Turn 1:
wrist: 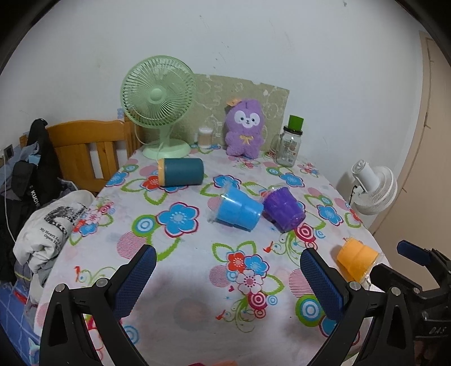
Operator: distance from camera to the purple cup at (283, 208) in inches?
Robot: about 12.3 inches
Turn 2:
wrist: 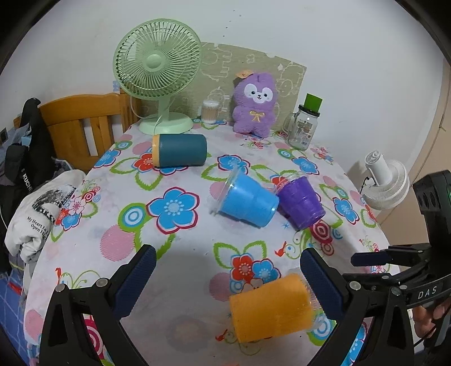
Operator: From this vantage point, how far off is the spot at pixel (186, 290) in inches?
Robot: about 7.1 inches
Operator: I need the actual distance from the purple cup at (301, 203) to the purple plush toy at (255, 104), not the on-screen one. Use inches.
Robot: about 14.3 inches
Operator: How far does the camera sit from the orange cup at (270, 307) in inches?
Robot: about 5.2 inches
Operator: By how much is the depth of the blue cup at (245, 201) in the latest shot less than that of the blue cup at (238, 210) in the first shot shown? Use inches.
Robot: 2.5 inches
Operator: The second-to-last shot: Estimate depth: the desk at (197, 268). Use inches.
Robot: about 9.7 inches
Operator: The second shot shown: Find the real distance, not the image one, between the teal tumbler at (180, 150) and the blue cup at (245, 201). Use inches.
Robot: about 6.7 inches
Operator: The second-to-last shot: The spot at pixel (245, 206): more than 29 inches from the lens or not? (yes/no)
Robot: no
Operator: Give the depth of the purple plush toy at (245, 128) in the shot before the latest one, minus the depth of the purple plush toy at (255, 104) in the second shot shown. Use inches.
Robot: 3.9 inches
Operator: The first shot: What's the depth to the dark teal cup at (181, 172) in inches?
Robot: about 15.4 inches
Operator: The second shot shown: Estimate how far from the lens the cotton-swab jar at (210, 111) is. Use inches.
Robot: about 20.6 inches
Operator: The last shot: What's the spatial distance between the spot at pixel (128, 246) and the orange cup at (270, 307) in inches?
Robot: about 7.5 inches
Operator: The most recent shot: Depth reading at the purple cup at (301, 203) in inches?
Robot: about 9.9 inches
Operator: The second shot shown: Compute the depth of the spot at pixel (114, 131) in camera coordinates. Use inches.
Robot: about 22.2 inches
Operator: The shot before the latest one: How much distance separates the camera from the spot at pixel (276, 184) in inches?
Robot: about 18.9 inches
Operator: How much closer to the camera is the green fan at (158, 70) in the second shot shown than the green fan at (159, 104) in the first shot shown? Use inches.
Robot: 4.1 inches
